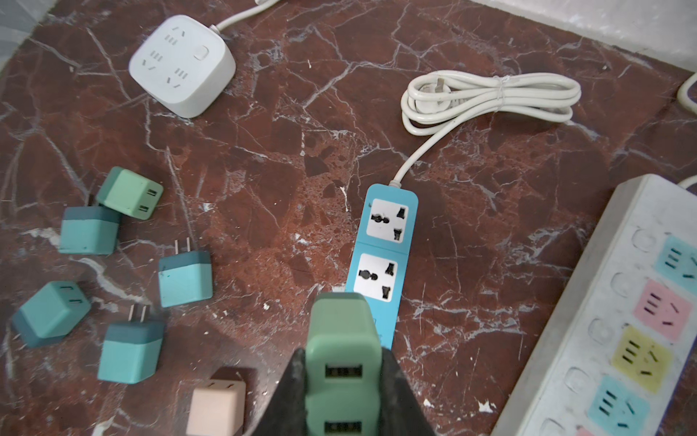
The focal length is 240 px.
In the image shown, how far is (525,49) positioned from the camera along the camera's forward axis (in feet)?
0.951

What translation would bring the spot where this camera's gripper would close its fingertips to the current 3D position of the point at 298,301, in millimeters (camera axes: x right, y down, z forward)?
(-40, 27, 155)

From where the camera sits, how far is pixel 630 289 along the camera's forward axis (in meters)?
0.203

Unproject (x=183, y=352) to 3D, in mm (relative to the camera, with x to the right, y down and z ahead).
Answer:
(-156, 125, 247)

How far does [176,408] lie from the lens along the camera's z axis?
0.236m

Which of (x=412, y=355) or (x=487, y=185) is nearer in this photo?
(x=412, y=355)

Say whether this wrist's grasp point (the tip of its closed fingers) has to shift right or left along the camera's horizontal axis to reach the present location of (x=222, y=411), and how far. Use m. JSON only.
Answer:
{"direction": "left", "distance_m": 0.098}

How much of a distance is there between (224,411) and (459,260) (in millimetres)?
248

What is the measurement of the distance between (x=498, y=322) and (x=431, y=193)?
0.433 feet

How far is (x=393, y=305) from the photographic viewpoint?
21.3cm

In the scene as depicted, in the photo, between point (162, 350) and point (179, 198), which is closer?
point (162, 350)

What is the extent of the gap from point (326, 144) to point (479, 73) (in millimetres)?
195

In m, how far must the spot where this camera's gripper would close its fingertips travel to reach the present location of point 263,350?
0.179

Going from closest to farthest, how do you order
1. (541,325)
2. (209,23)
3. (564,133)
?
(541,325) < (564,133) < (209,23)

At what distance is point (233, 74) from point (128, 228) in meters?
0.212

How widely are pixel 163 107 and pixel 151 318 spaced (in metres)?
0.235

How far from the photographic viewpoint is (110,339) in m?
0.227

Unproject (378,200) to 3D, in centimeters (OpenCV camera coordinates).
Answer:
(3.7, -1.6, 23.3)

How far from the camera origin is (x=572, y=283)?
22.6cm

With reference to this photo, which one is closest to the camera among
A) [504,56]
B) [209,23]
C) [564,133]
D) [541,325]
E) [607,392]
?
[607,392]

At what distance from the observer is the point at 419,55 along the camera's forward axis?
0.298 metres

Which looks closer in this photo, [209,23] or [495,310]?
[495,310]

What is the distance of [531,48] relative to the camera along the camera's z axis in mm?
289

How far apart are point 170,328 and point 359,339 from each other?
0.841 feet

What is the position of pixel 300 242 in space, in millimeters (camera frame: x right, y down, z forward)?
(-41, 23, 261)

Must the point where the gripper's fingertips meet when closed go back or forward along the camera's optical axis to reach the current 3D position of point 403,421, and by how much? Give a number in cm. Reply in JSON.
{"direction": "back", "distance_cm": 3.2}

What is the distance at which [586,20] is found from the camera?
0.304 meters
